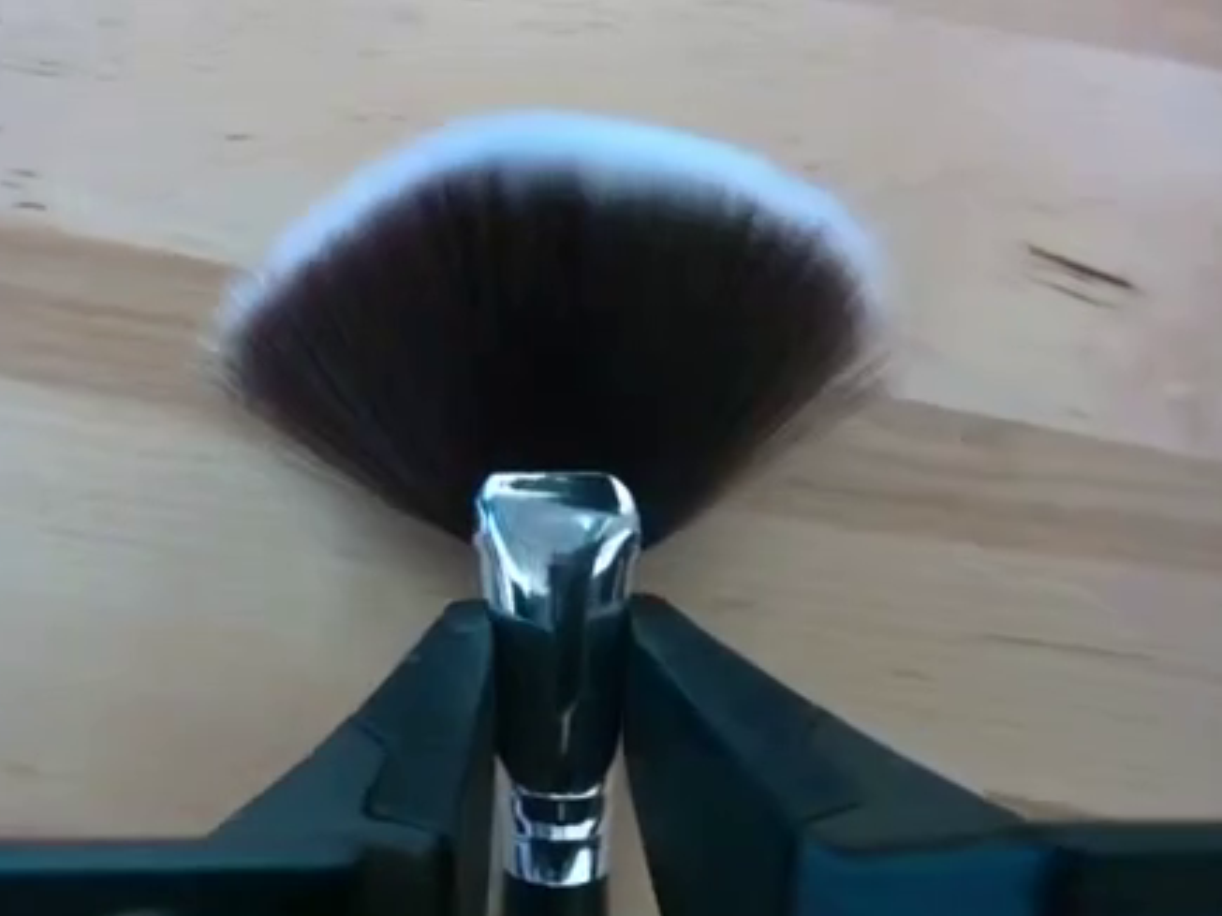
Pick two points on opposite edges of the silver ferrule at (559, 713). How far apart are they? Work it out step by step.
Actual span ≈ 4.5 cm
Opposite edges: (559, 473), (559, 883)
Span in pixels = 883 − 473 = 410 px
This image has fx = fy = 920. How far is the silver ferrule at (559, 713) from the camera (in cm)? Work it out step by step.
Depth = focal length × actual span / span in pixels = 920 × 4.5 / 410 = 10.1 cm
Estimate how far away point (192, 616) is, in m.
0.108
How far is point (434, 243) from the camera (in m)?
0.104
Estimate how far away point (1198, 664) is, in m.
0.104
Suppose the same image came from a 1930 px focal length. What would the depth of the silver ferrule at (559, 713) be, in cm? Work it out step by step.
Depth = focal length × actual span / span in pixels = 1930 × 4.5 / 410 = 21.2 cm
